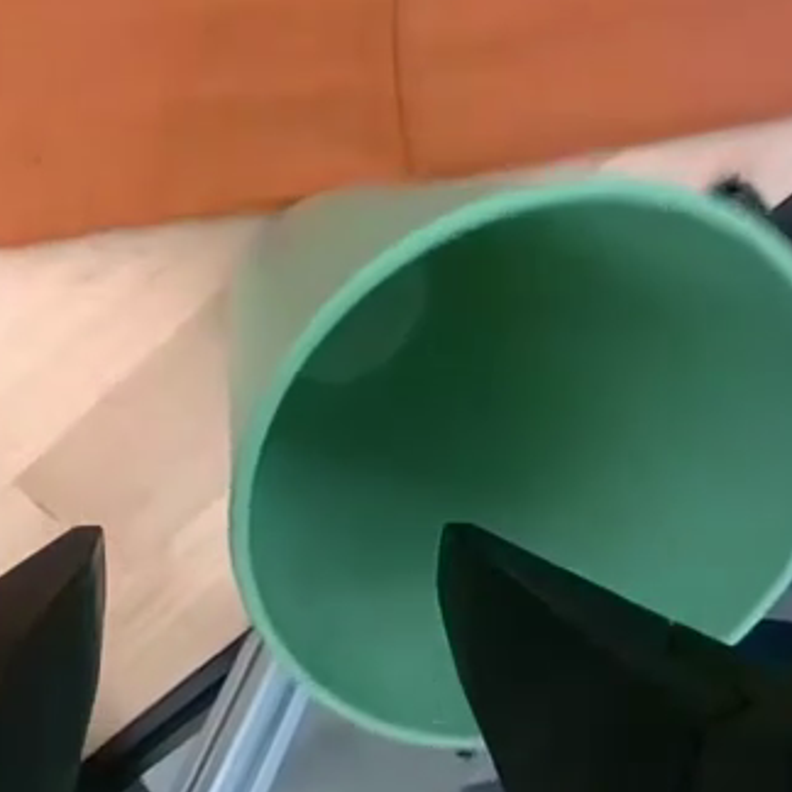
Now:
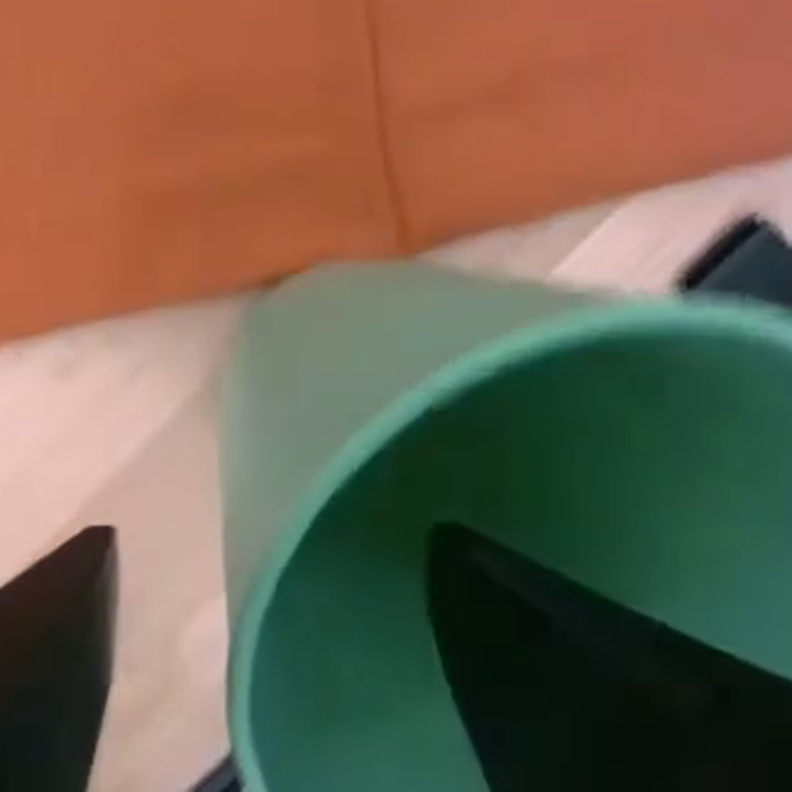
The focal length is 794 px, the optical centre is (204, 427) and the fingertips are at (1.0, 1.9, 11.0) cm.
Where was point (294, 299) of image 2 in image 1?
[306, 217]
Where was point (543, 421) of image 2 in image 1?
[514, 311]
